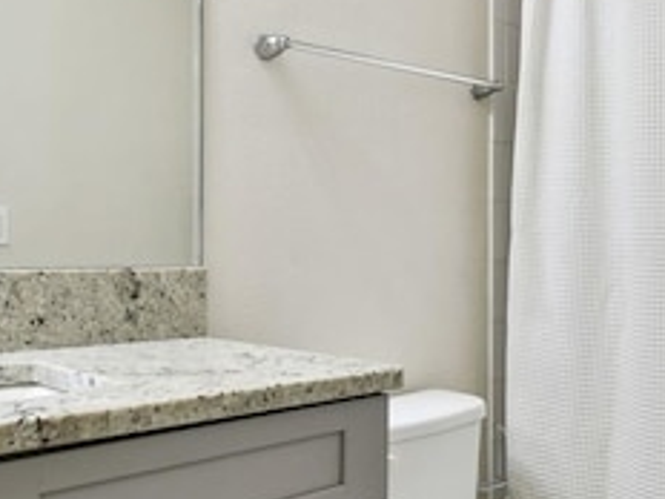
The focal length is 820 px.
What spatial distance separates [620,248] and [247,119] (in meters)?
0.79

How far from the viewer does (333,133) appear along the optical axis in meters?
1.61

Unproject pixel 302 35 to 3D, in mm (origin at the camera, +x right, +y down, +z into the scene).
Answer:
(-44, -398, 1556)

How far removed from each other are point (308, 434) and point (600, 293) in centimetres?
95

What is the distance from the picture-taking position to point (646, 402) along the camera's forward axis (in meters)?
1.58

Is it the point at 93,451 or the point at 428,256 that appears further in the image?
the point at 428,256

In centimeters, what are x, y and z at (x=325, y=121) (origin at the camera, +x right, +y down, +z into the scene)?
(0, -24, 159)

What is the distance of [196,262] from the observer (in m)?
1.43

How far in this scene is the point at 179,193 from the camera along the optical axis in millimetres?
1425

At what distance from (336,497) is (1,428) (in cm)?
38

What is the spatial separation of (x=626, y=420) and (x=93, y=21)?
1.22 m

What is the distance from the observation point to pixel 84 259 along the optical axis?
1337mm

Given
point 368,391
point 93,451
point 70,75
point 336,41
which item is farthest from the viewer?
point 336,41

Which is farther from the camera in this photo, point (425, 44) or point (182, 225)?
point (425, 44)

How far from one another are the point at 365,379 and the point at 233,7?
0.79 m

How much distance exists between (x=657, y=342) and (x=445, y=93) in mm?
707

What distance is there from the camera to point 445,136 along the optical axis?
1803 mm

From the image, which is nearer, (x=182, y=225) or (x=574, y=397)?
(x=182, y=225)

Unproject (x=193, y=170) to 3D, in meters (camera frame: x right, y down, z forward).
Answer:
(-0.22, -0.13, 1.43)

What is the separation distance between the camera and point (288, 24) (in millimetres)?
1539

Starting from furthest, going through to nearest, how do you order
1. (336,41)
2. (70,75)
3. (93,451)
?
(336,41) > (70,75) > (93,451)

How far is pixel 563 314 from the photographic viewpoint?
1725 millimetres

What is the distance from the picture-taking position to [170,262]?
1.41m
